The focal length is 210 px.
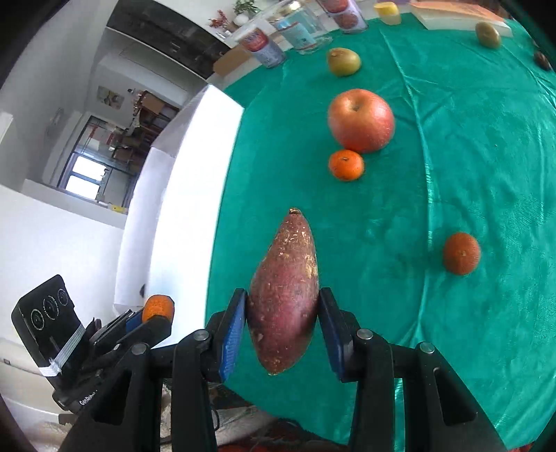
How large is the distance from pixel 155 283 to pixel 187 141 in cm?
22.6

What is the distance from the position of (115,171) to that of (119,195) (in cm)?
64.4

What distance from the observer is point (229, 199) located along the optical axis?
0.331m

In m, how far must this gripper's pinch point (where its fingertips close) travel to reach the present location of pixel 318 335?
0.087

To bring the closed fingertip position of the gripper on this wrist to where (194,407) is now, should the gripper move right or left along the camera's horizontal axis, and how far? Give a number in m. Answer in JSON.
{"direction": "left", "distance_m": 0.024}

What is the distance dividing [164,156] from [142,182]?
11.1cm

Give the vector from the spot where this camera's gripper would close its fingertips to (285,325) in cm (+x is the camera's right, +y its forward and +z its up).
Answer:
(0.1, -3.2, -0.4)

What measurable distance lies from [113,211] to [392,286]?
3.671 m

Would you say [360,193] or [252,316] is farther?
[360,193]

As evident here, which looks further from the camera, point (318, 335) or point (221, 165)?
point (221, 165)

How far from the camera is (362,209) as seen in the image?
0.192 meters

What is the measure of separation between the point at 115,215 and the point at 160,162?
9.980 ft

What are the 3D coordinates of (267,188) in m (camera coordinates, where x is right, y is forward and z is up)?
(-0.019, 0.281, 0.068)

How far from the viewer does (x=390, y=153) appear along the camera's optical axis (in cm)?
18.4

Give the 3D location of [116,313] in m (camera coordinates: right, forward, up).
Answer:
(-0.378, 0.362, -0.167)

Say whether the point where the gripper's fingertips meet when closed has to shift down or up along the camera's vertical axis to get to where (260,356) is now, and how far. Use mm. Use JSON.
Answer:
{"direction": "down", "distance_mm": 24}

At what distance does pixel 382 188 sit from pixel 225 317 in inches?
6.83

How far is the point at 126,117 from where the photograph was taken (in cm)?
343.3

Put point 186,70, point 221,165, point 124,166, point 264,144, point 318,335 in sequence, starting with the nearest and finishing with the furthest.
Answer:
1. point 318,335
2. point 264,144
3. point 221,165
4. point 186,70
5. point 124,166

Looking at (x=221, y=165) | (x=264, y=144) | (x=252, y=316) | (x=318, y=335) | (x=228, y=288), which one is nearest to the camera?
(x=252, y=316)

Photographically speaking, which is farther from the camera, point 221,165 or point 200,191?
point 221,165

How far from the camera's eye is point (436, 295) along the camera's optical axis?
13.2 cm

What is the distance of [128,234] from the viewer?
1.491 ft

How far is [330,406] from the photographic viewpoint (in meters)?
0.156

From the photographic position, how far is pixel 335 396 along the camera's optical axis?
15.7cm

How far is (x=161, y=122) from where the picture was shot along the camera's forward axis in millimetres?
3423

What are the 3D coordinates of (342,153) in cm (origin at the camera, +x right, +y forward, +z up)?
(6.0, 19.2, 8.5)
